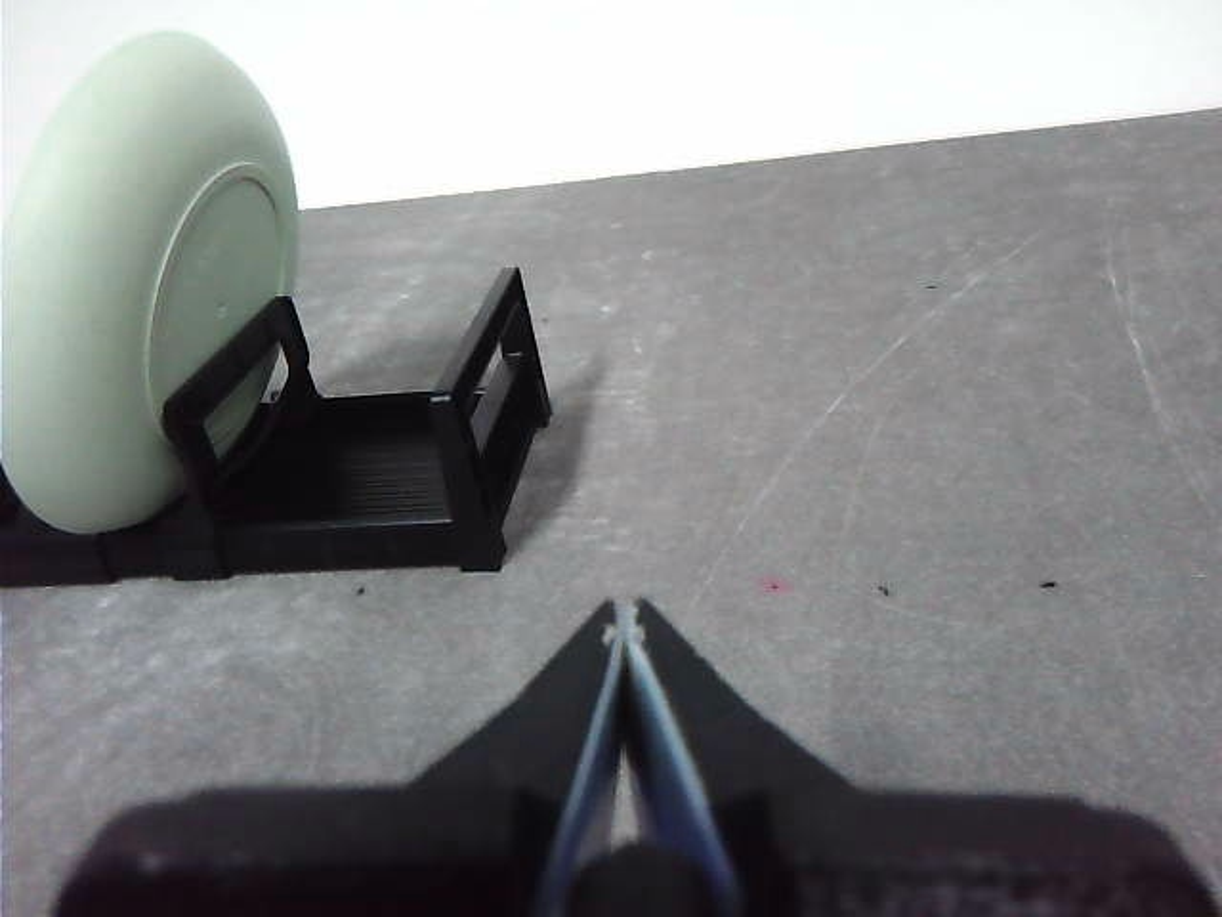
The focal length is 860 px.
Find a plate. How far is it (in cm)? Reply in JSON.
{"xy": [149, 230], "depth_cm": 28.5}
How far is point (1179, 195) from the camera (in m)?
0.55
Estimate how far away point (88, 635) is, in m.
0.34
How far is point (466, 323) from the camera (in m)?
0.54
